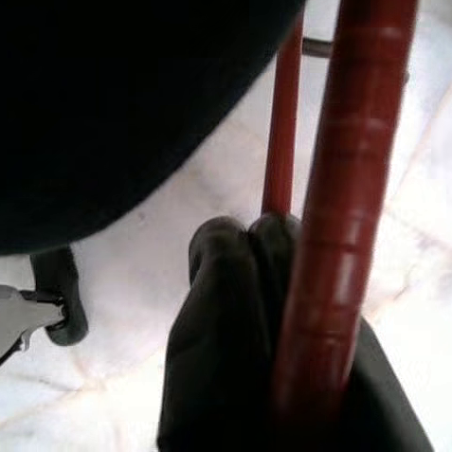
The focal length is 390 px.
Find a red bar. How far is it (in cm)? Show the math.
Pixel: (372, 40)
Edge pixels: (303, 214), (376, 228)
Apparent span = √((376 - 303)² + (228 - 214)²) = 74 px
True span ≈ 1.2 cm
Depth = focal length × true span / apparent span = 390 × 1.2 / 74 = 6.3 cm
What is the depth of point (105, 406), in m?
0.616
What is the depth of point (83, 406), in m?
0.620
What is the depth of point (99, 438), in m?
0.620
